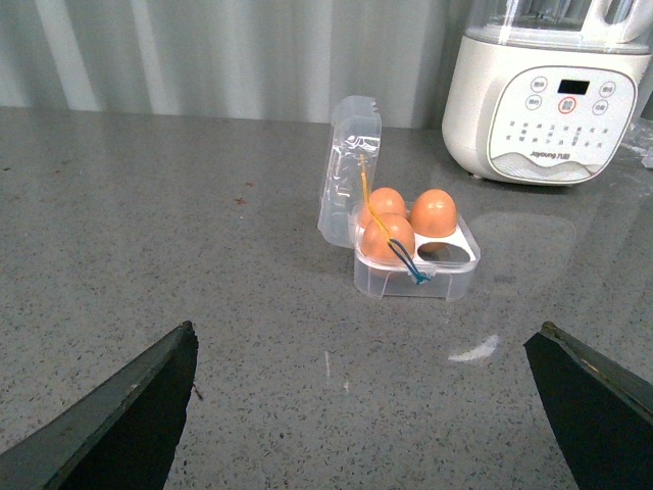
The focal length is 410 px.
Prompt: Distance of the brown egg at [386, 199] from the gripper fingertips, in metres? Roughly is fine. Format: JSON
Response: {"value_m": 0.26}

